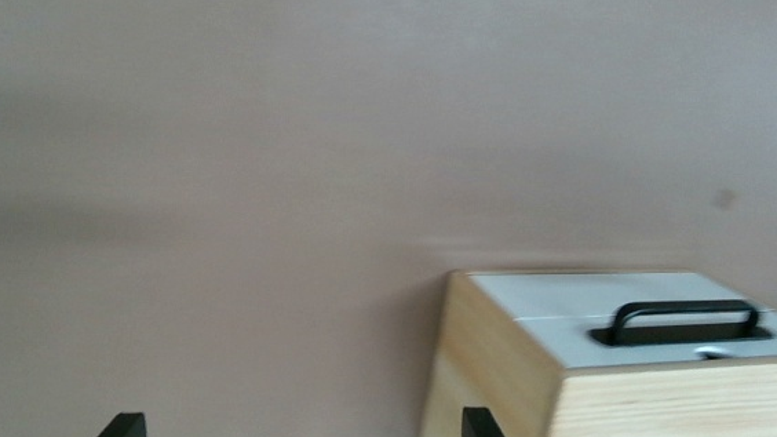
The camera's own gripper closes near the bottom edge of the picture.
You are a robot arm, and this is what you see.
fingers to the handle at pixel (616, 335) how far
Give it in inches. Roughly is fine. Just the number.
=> 15
